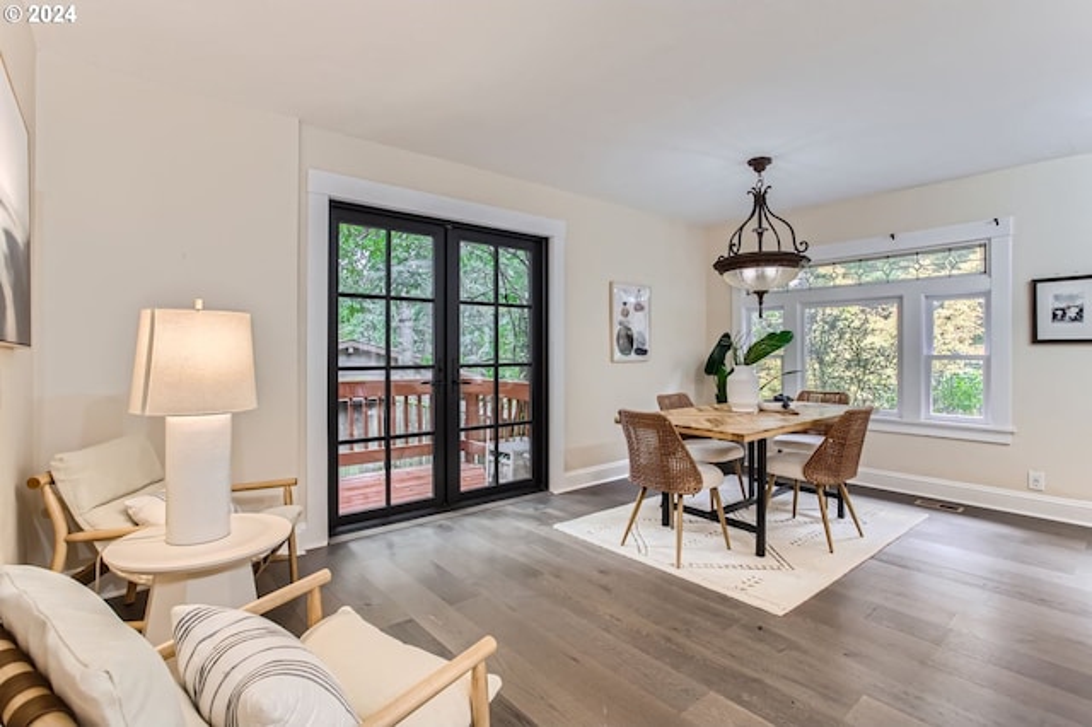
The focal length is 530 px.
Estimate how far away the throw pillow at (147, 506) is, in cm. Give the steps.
Edge pixels: (124, 509), (165, 509)
Real size ≈ 17.4 cm
Size in pixels = 165 - 124 = 41 px
Depth = focal length · real size / size in pixels = 530 · 17.4 / 41 = 224.9 cm
